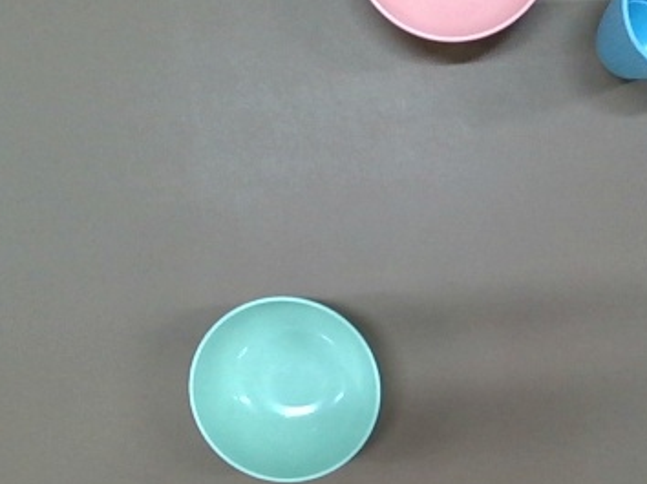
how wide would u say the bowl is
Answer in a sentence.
I'd put it at 13.7 centimeters.
